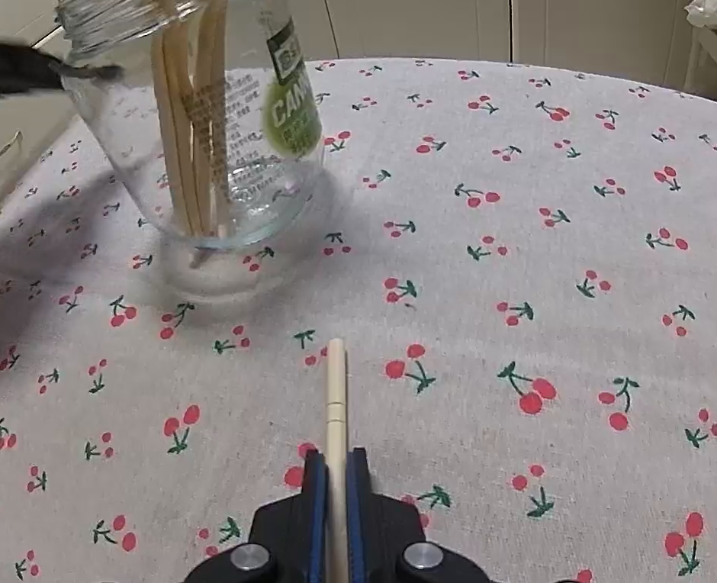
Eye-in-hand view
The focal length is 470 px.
### Is pixel (139, 464) more remote from the camera than pixel (155, 343)?
no

### Tell me the distance from the camera to pixel (311, 250).
181 mm

### For the log: distance between pixel (213, 505) and pixel (401, 208)?
130 mm

### How far does the camera sit from pixel (213, 505)?
123 mm

### What's the distance to pixel (76, 171) from the camera position?
266 mm

